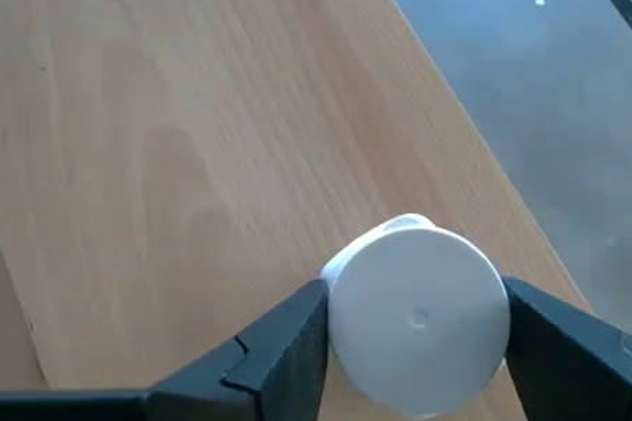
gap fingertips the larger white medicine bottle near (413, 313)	1.5 centimeters.
